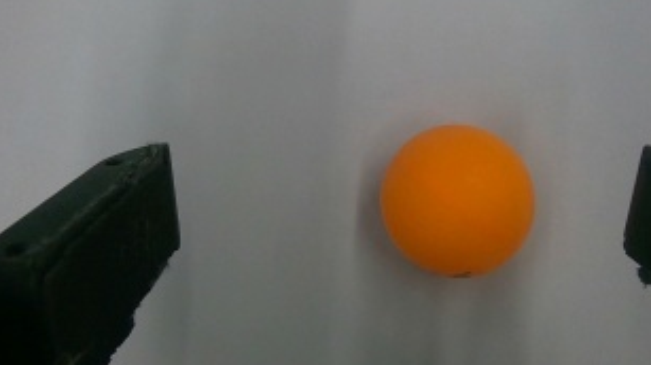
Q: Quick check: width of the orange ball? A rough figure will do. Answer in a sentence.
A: I'd estimate 39 millimeters.
